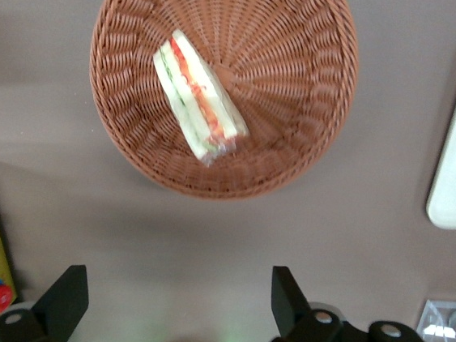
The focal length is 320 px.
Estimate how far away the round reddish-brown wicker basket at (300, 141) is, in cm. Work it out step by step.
Real size ~ 29.4 cm
Opposite edges: (91, 85), (355, 85)
Size in the image = 355 - 91 = 264 px
Depth = focal length * real size / size in the image = 320 * 29.4 / 264 = 35.6 cm
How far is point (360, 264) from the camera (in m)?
0.493
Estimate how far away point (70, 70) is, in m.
0.406
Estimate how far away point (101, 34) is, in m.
0.336
